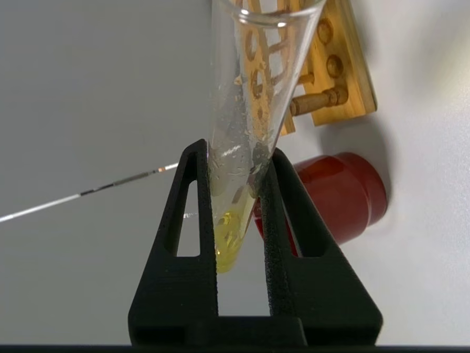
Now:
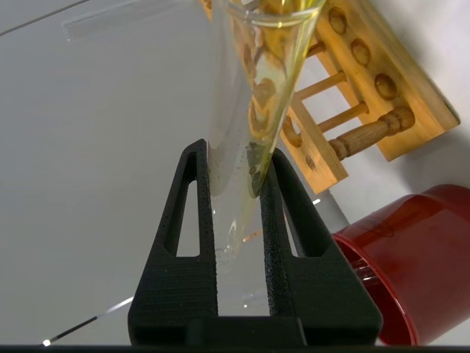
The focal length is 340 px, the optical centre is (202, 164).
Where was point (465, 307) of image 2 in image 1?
[340, 237]
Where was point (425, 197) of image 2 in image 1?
[335, 159]
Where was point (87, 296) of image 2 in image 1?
[11, 193]
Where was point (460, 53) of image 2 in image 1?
[395, 59]
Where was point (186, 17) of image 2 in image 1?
out of view
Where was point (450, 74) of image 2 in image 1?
[383, 72]
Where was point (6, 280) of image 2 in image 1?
out of view
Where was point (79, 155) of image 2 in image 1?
[19, 47]
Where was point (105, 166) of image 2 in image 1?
[47, 66]
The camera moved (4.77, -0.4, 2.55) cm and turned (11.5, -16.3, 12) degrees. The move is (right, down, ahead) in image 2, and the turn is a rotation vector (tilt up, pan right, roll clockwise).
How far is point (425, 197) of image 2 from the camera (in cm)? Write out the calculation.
Same point in image 1: (335, 159)
Lens distortion: small
Corrected for the turn = (335, 159) rotated by (-11.5, 16.3, -12) degrees = (469, 189)
Parallax in x = 469 - 425 = 44 px
Pixels from centre = 469 - 202 = 267 px
Depth = (focal length · move right - pixels from centre · move ahead) / parallax = (340 · 4.77 - 267 · 2.55) / 44 = (1621.8 - 680.85) / 44 = 940.95 / 44 = 21.4 cm
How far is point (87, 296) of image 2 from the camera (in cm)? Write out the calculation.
Same point in image 1: (11, 193)
Lens distortion: small
Corrected for the turn = (11, 193) rotated by (-11.5, 16.3, -12) degrees = (133, 285)
Parallax in x = 133 - 87 = 46 px
Pixels from centre = 133 - 202 = -69 px
Depth = (focal length · move right - pixels from centre · move ahead) / parallax = (340 · 4.77 - (-69) · 2.55) / 46 = (1621.8 - (-175.95)) / 46 = 1797.75 / 46 = 39.1 cm
